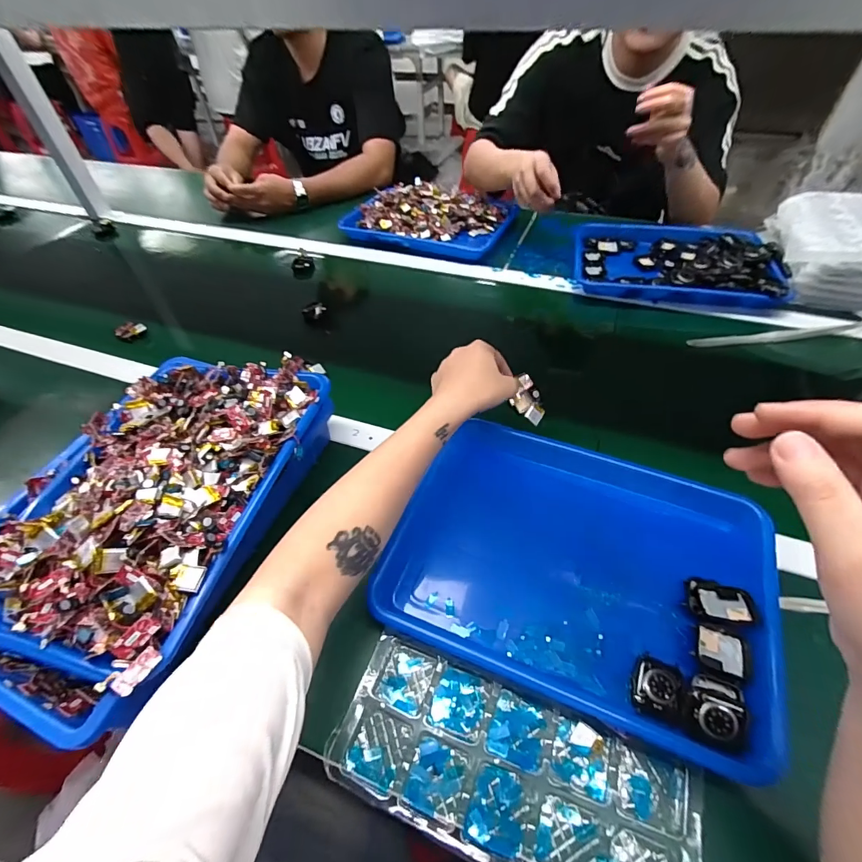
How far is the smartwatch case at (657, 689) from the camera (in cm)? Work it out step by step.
Edges: (657, 659), (657, 718)
Actual span ~ 4.7 cm
Apparent span = 718 - 659 = 59 px
Focal length ~ 420 px
Distance from the camera = focal length * actual span / apparent span = 420 * 4.7 / 59 = 33.5 cm
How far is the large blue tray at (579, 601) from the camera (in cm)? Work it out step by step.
Edges: (372, 572), (788, 749)
Actual span ~ 44.2 cm
Apparent span = sqrt((788 - 372)**2 + (749 - 572)**2) = 452 px
Distance from the camera = focal length * actual span / apparent span = 420 * 44.2 / 452 = 41.1 cm
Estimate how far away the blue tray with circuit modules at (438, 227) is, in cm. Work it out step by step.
Edges: (349, 212), (500, 240)
Actual span ~ 33.1 cm
Apparent span = sqrt((500 - 349)**2 + (240 - 212)**2) = 154 px
Distance from the camera = focal length * actual span / apparent span = 420 * 33.1 / 154 = 90.3 cm
